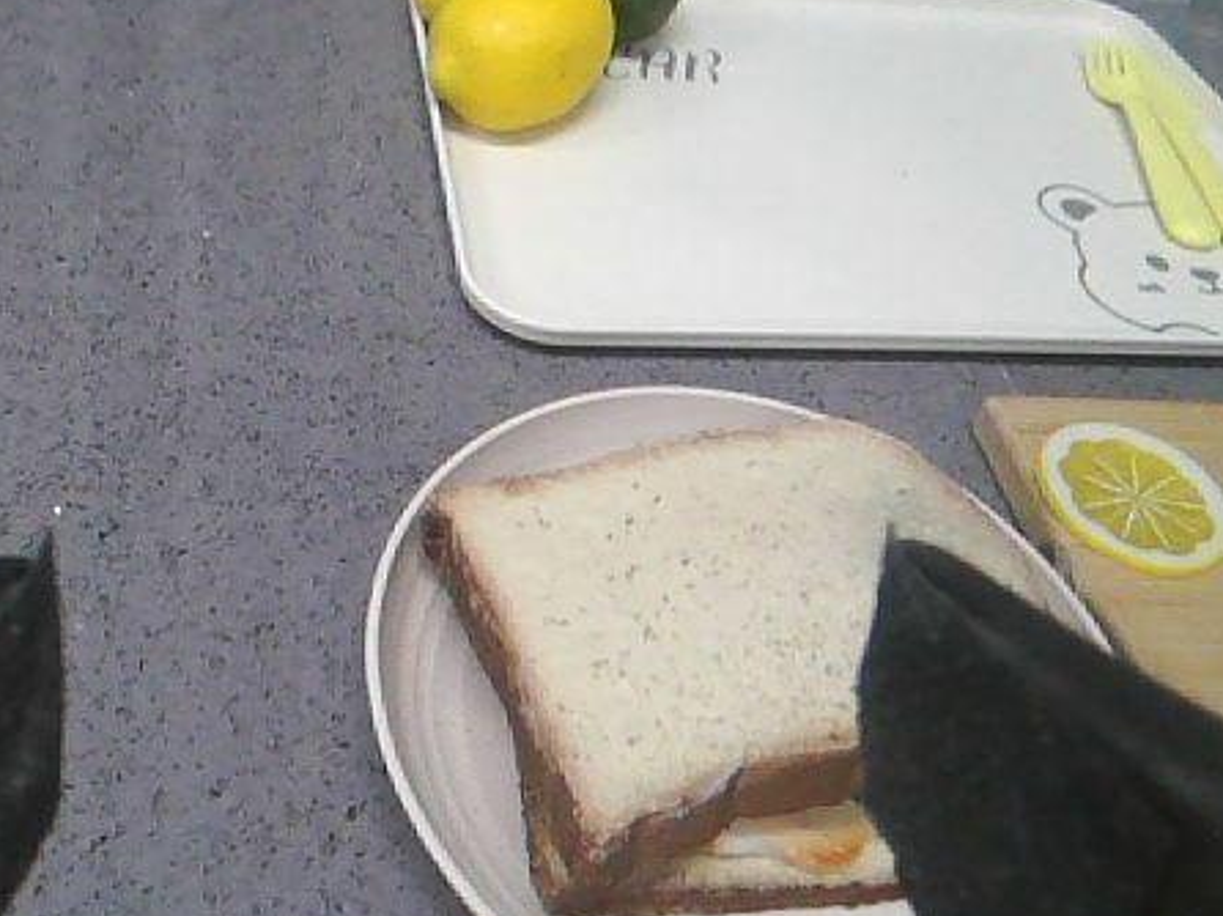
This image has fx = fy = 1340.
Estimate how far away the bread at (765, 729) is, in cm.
33.1
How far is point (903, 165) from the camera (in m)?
0.573
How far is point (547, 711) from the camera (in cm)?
30.0
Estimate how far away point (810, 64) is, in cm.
62.8
